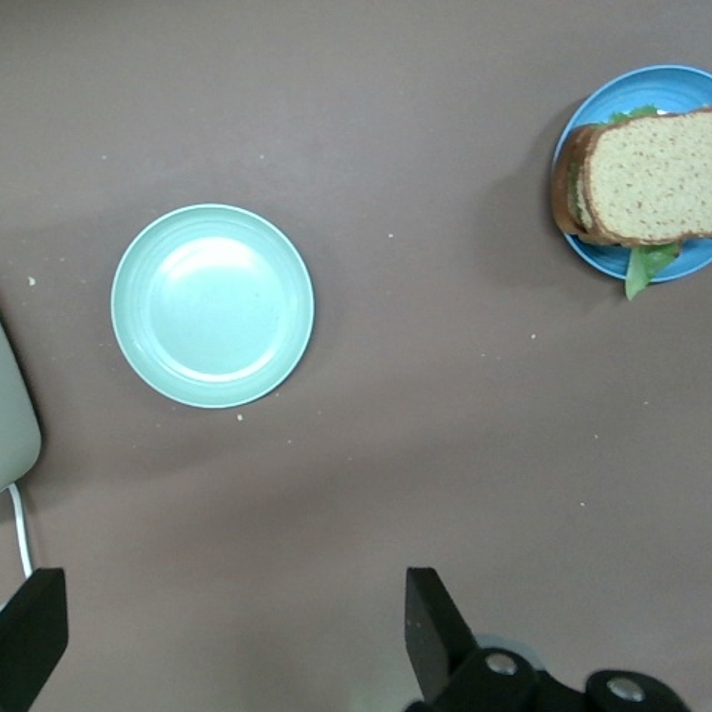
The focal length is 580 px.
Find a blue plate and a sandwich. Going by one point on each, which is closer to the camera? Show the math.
Blue plate: pixel (677, 89), depth ≈ 54.0 cm
Sandwich: pixel (644, 181), depth ≈ 48.9 cm
Comparison: 48.9 < 54.0
Closer to the camera: sandwich
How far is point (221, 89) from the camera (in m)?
0.555
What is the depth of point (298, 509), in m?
0.618
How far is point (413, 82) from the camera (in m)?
0.552
